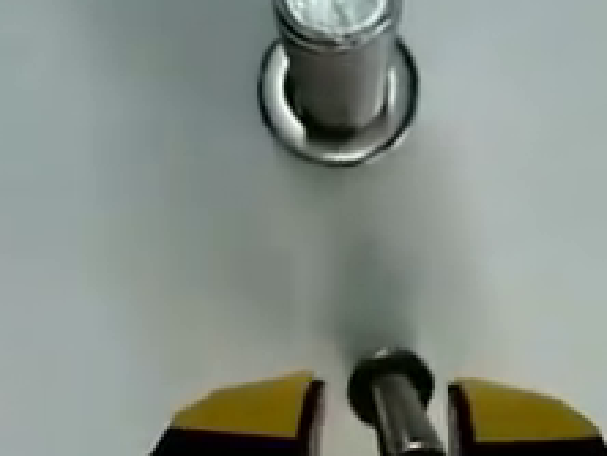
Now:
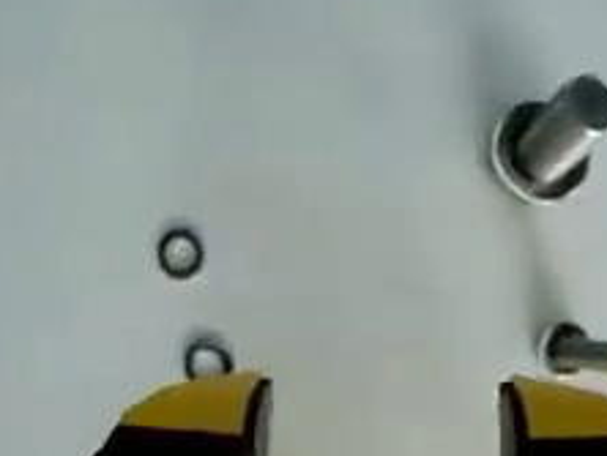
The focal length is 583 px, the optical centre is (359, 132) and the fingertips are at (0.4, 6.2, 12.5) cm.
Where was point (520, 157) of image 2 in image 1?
[305, 109]
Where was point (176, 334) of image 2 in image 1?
out of view
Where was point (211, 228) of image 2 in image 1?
out of view
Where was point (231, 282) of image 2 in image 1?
out of view
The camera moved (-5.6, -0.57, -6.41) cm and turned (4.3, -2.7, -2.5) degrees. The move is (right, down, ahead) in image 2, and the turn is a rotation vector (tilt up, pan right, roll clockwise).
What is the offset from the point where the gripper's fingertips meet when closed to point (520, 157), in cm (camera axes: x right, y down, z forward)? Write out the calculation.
Same point in image 1: (305, 109)
Lens distortion: small
With the camera's turn undone = (305, 109) rotated by (-4.3, 2.7, 2.5) degrees = (333, 151)
Parallax in x = 333 - 520 = -187 px
Pixels from centre = 333 - 359 = -26 px
Depth = (focal length * move right - pixels from centre * move ahead) / parallax = (583 * (-5.6) - (-26) * (-6.41)) / (-187) = (-3264.8 - 166.66) / (-187) = -3431.46 / (-187) = 18.4 cm
Right of the camera = (x - centre x) * depth / focal length = (520 - 359) * 18.4 / 583 = 5.1 cm
Down from the camera = (y - centre y) * depth / focal length = (157 - 132) * 18.4 / 583 = 0.8 cm
Offset = (right, down, depth) - fingertips = (5.1, 0.8, 18.4) - (0.4, 6.2, 12.5) = (4.7, -5.4, 5.9) cm
Between the fingers? no
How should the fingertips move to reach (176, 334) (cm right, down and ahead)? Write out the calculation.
Same point in image 1: out of view, so can't triangulate
Depth by eye ≈ 19.1 cm
Right of the camera ≈ -6.5 cm
Down from the camera ≈ 7.2 cm
Offset = (right, down, depth) - fingertips = (-6.5, 7.2, 19.1) - (0.4, 6.2, 12.5) = (-6.9, 1.0, 6.6) cm
Between the fingers? no
